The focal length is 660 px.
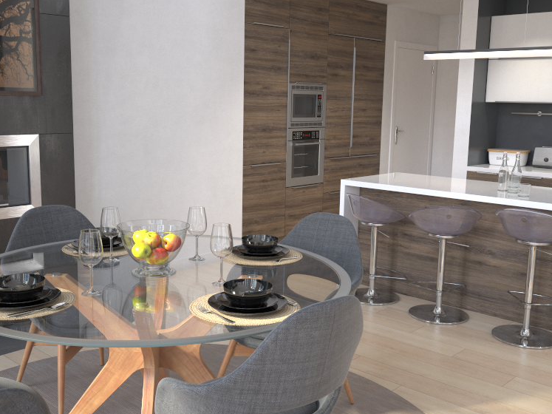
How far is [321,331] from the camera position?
181cm

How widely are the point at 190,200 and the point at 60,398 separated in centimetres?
280

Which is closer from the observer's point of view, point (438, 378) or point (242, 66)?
point (438, 378)

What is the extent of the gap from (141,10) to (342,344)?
12.2 feet

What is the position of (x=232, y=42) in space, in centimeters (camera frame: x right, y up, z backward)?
(-38, 141, -564)

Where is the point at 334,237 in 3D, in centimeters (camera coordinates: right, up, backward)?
(28, -15, -316)

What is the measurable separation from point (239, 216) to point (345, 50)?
220 cm

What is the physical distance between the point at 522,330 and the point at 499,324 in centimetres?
25

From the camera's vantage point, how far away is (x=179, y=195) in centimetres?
541

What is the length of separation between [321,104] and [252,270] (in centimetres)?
431

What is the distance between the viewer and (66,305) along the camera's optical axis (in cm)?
209

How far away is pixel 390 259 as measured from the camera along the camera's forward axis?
503 centimetres

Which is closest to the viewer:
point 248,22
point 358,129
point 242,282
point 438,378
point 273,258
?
point 242,282

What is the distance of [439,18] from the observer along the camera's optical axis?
8.18 meters

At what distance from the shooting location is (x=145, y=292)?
2258 millimetres

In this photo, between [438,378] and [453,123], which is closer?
[438,378]

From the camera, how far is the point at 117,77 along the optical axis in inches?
190

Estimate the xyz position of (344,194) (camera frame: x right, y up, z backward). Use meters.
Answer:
(0.52, 0.09, -5.01)

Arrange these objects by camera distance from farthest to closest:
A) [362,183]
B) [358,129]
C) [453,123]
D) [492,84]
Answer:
[453,123] → [358,129] → [492,84] → [362,183]

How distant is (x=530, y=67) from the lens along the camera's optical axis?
6043 millimetres

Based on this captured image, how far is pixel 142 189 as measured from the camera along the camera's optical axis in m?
5.11

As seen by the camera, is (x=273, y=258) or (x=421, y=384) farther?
(x=421, y=384)

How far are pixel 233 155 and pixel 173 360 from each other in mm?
3428
